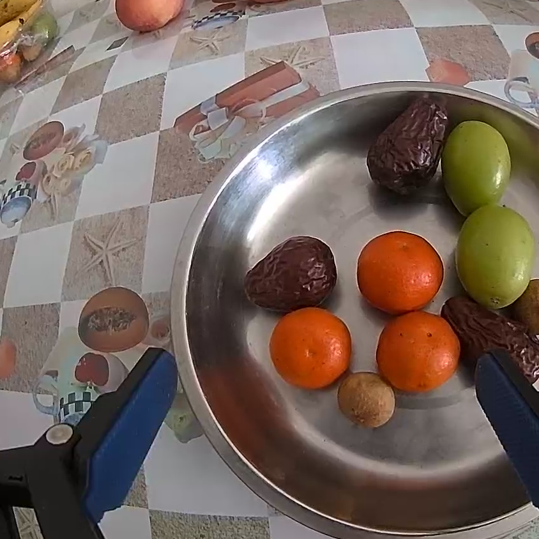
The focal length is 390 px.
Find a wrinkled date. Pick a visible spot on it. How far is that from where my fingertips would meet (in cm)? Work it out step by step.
Where the fingertips would meet: pixel (326, 352), depth ≈ 12.9 cm
Wrinkled date: pixel (294, 276), depth ≈ 17.7 cm
Ahead = object depth − fingertip depth = 17.7 − 12.9 = 4.8 cm
Right of the fingertips ≈ -1.4 cm
Down from the fingertips ≈ -2.2 cm
Straight-line distance = √(ahead² + right² + down²) = √(4.8² + (-1.4)² + (-2.2)²) = 5.5 cm
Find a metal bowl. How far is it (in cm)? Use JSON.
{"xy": [422, 481], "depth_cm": 15.1}
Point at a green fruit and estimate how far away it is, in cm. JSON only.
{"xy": [497, 239], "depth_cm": 16.2}
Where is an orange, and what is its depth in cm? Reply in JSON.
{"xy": [419, 348], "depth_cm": 15.4}
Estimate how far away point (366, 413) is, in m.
0.16
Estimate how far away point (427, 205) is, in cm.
21.4
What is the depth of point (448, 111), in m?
0.21
